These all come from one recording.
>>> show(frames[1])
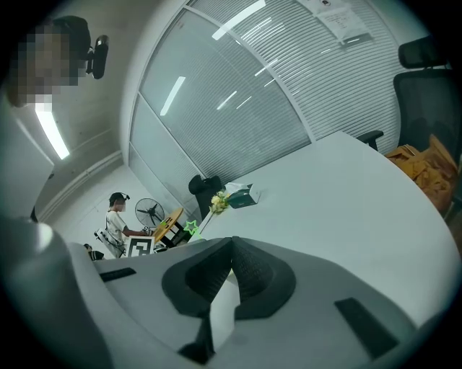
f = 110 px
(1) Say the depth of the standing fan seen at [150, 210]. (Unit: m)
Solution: 2.192
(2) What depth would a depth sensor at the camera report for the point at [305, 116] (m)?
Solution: 0.554
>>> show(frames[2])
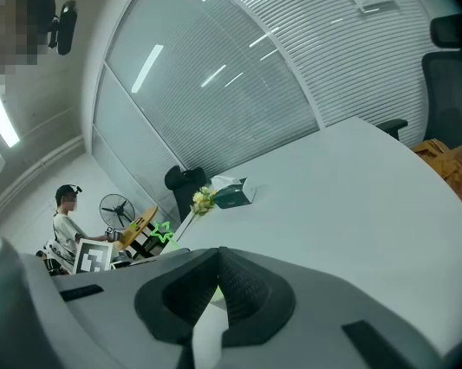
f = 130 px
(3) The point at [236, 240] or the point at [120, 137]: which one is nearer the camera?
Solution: point at [236, 240]
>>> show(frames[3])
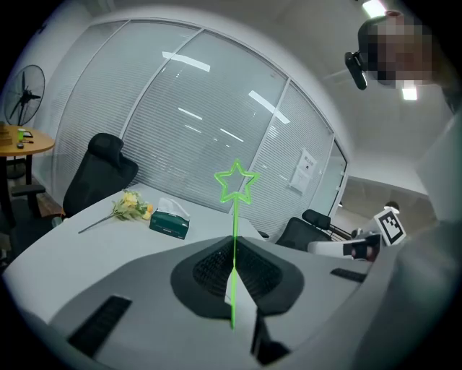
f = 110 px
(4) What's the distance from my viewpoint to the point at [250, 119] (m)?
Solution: 0.852
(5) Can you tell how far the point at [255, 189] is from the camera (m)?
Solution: 1.005
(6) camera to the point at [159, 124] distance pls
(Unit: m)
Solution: 0.660
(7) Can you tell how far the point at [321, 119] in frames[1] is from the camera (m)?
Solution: 0.515
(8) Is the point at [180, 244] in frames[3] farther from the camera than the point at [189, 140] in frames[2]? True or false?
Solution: false
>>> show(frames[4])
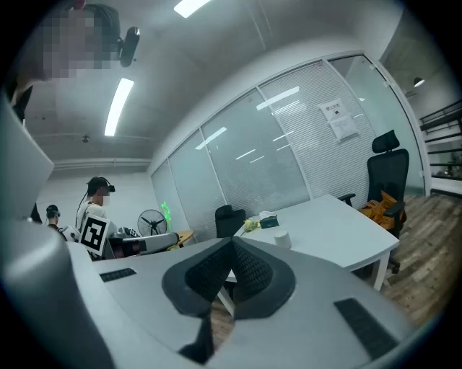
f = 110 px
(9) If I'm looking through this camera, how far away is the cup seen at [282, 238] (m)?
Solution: 0.505
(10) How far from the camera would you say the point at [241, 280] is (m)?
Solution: 0.080
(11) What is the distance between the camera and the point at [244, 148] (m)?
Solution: 1.390
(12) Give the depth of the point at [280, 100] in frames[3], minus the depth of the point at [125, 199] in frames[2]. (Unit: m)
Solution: -1.149
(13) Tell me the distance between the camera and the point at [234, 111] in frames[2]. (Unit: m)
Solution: 0.736
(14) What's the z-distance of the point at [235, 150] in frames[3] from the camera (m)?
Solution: 0.871
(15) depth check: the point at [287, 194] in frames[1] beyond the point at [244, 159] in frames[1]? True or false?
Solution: false
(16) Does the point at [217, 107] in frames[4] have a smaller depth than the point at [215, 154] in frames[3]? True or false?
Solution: false
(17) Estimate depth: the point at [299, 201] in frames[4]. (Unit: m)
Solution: 1.133
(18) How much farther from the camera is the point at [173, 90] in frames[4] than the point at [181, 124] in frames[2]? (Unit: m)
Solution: 0.823
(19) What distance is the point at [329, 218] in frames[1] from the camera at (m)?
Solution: 0.228
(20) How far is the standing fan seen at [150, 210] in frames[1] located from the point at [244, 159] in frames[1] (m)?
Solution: 2.536
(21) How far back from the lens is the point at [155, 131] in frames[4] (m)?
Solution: 2.402
